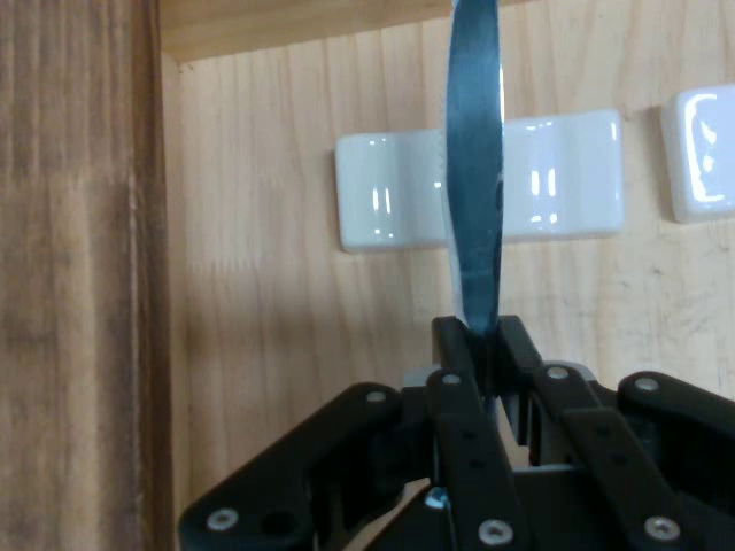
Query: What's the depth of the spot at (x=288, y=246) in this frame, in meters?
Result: 0.282 m.
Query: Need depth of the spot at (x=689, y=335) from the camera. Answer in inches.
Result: 9.7 in.
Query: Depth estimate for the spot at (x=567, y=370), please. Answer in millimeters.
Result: 152 mm.
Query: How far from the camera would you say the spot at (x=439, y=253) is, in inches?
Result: 10.6 in.
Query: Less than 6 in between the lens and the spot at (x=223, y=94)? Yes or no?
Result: No.
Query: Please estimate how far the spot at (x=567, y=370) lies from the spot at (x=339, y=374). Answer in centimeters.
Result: 13.2 cm.
